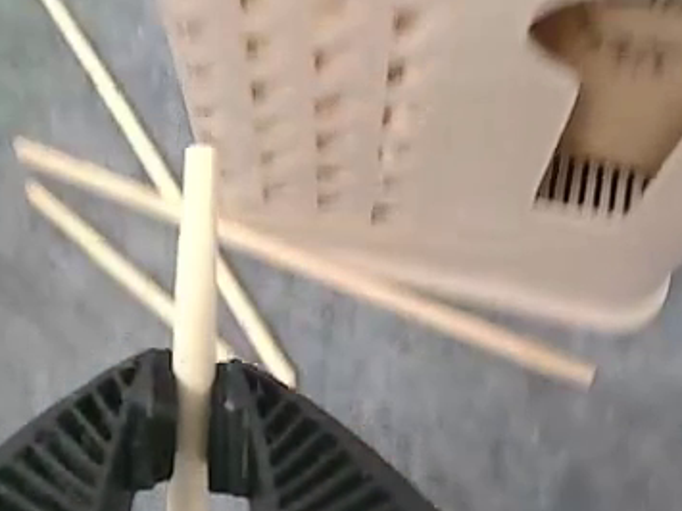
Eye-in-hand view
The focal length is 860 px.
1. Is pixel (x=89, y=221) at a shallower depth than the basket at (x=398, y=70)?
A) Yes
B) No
B
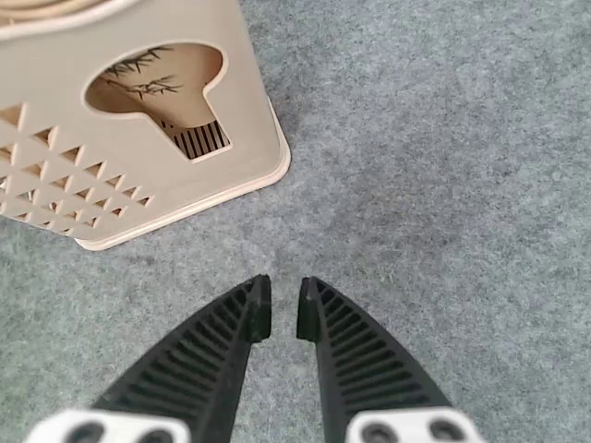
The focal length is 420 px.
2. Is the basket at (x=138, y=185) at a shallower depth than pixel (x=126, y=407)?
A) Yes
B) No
B
